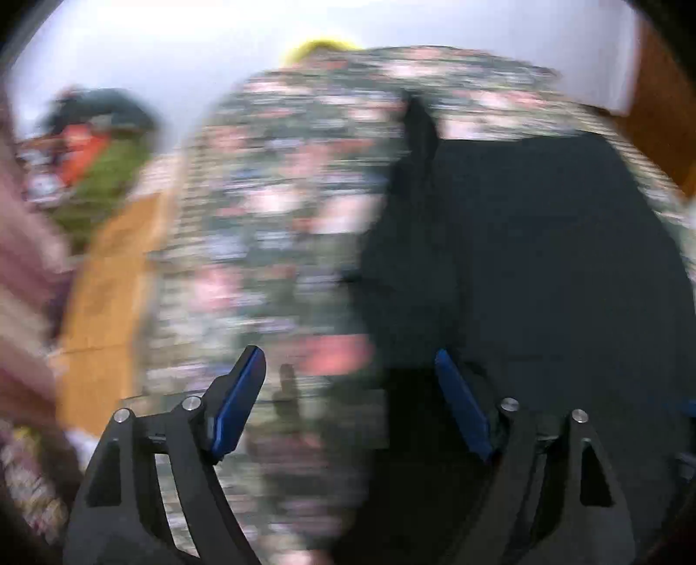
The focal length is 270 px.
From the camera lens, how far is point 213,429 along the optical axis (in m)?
0.064

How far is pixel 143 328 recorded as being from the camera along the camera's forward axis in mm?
222

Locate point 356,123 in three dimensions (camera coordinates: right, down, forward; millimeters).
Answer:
(9, -199, 296)

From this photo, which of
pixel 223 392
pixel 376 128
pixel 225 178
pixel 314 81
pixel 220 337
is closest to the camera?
pixel 223 392

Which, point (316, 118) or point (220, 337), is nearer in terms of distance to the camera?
point (220, 337)

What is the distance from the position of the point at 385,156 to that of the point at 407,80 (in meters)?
0.243

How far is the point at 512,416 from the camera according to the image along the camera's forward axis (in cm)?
6.3

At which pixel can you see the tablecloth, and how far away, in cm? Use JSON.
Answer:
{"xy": [270, 209], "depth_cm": 31.0}

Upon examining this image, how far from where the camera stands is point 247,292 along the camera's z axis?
27.0cm

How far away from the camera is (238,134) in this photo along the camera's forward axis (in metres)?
0.346

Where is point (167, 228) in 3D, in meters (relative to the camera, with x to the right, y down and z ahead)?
(-0.249, -0.072, 0.299)

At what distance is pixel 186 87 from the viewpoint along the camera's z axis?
2.694 feet

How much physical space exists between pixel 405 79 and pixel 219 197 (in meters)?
0.367

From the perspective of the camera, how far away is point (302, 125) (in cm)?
33.0

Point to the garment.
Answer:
[522,261]

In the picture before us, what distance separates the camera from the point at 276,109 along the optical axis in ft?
1.102

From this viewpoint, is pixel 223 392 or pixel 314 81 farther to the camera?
pixel 314 81

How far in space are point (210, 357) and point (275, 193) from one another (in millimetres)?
213

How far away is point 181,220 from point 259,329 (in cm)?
18.7
